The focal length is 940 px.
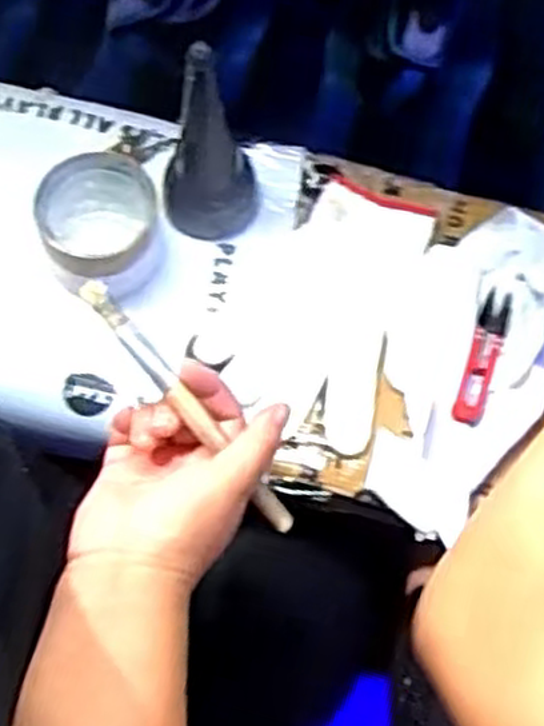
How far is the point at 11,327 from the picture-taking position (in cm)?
63.5

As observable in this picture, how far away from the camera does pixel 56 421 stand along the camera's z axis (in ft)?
2.03

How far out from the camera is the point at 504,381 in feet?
2.11

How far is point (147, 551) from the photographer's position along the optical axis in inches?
16.64

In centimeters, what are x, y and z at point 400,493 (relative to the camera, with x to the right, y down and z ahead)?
(8.3, 8.4, 60.8)

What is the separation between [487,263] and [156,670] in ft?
1.29

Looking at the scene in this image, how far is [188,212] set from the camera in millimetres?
676

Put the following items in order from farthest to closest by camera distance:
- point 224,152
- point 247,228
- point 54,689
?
point 247,228
point 224,152
point 54,689

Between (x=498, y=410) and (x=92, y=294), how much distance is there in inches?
11.67

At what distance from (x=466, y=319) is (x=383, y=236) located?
0.08 metres

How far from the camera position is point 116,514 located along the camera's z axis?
0.45 metres

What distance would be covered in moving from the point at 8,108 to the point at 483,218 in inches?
14.29

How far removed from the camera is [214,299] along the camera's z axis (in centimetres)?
66.0

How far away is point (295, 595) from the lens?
68.4 cm

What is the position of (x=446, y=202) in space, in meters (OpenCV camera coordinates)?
(0.128, -0.118, 0.704)

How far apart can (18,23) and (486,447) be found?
1.728 ft

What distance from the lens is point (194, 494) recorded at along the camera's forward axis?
1.447ft

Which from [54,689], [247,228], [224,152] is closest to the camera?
[54,689]

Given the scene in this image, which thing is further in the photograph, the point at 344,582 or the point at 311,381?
the point at 344,582

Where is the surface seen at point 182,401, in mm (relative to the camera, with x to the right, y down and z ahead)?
(-46, 19, 475)

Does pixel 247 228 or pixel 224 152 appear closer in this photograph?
pixel 224 152

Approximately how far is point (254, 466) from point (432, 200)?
0.33 m

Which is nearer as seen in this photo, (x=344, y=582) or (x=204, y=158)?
(x=204, y=158)
